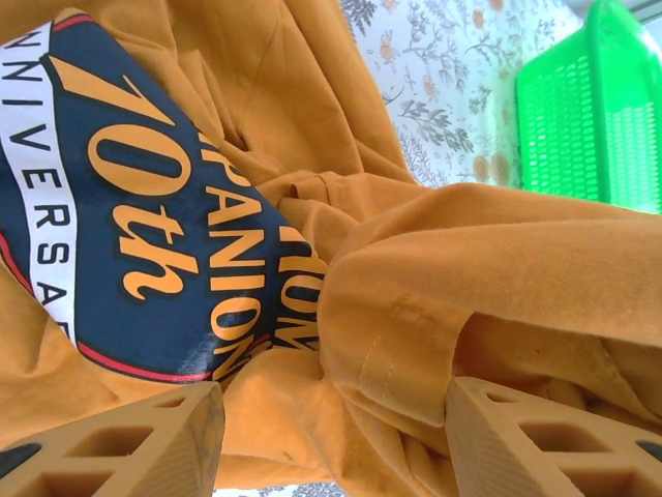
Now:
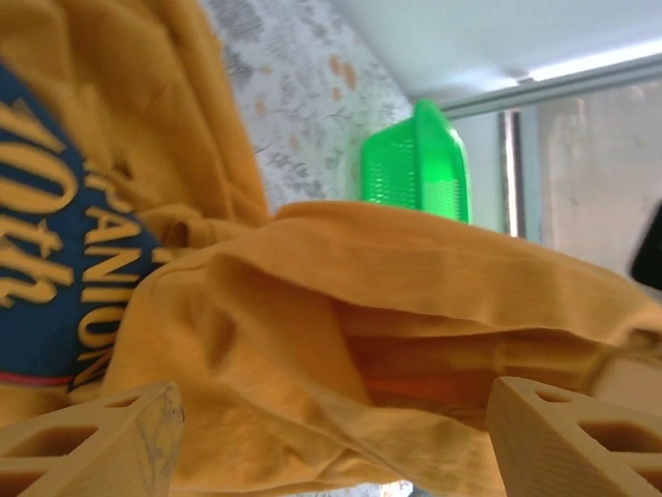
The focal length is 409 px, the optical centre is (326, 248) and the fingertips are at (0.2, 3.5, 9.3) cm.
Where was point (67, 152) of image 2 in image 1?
[178, 127]
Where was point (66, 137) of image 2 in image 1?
[175, 110]
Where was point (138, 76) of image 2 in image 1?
[243, 28]
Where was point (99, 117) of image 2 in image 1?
[208, 84]
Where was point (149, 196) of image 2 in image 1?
[269, 165]
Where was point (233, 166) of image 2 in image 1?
[359, 120]
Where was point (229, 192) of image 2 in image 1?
[357, 150]
